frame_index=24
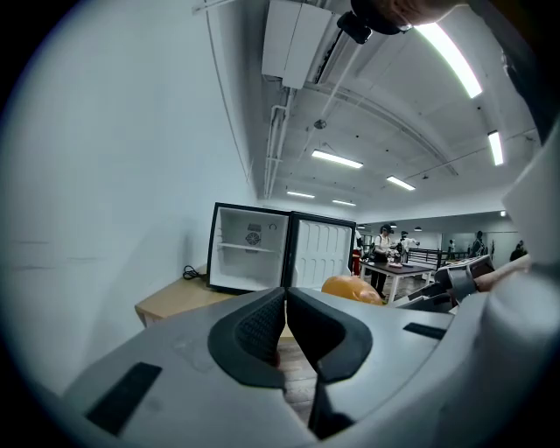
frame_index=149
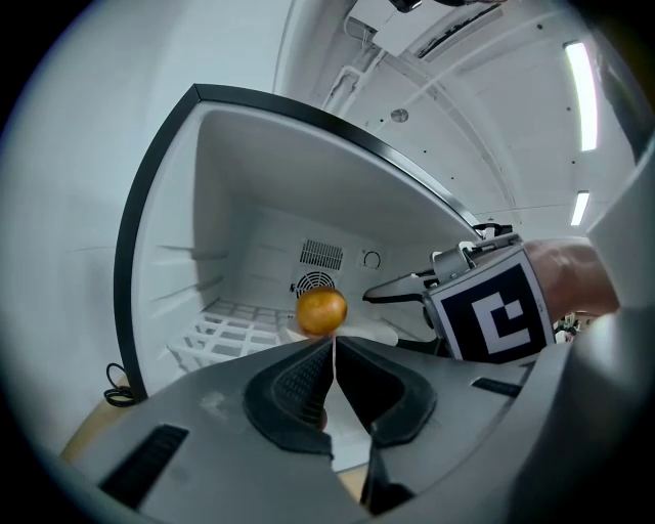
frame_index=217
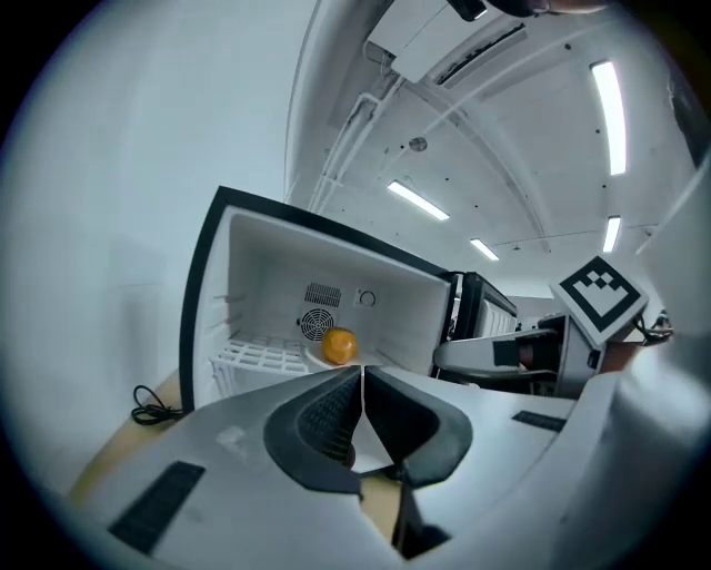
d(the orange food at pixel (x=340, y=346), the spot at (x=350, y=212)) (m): 3.98
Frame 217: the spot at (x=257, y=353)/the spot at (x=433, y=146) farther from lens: spot at (x=433, y=146)
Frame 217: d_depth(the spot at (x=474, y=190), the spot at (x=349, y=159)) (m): 0.69
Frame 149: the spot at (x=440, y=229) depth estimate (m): 0.19
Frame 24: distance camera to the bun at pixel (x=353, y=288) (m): 0.16
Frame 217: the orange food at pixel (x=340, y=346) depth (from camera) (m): 0.27
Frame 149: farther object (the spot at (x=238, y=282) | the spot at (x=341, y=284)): spot at (x=341, y=284)
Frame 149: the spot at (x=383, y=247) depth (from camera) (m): 0.35
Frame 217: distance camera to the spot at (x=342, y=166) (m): 1.77
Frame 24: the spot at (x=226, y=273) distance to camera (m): 0.76
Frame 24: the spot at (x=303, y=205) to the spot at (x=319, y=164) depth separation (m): 0.81
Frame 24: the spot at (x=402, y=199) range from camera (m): 3.65
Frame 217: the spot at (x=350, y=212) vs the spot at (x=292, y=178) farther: spot at (x=350, y=212)
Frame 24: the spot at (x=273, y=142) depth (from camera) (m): 2.04
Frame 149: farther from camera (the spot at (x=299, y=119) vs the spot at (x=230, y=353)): spot at (x=230, y=353)
